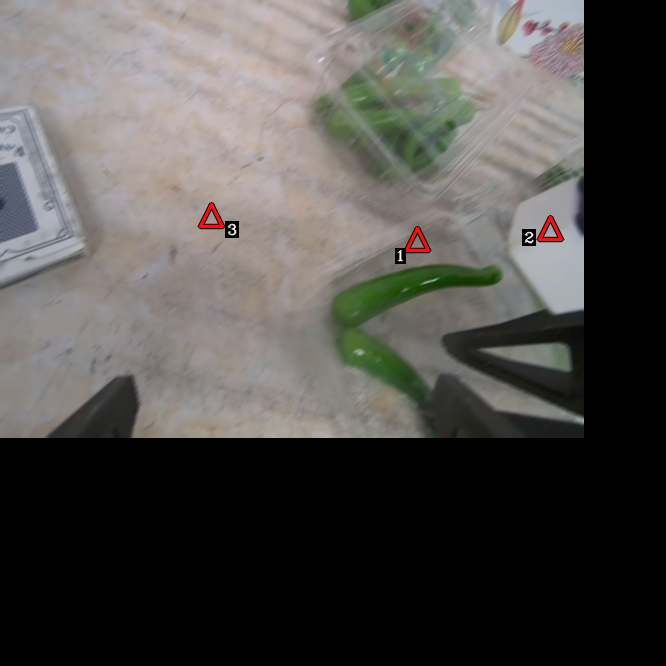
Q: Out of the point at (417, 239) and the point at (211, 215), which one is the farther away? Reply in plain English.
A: Of the point at (417, 239) and the point at (211, 215), the camera is farther from the point at (417, 239).
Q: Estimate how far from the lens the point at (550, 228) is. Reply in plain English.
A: The point at (550, 228) sits 8.0 centimeters from the camera.
